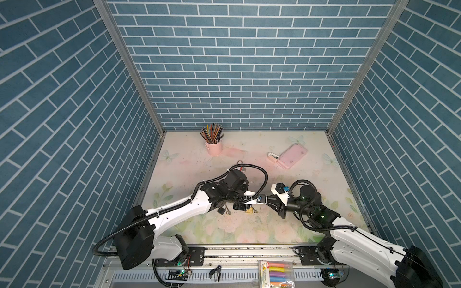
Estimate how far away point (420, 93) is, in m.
0.650
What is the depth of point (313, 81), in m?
0.992
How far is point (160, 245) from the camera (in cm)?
52.2
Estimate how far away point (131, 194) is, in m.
0.926
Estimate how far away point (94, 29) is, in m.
0.687
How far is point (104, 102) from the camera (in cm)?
74.3
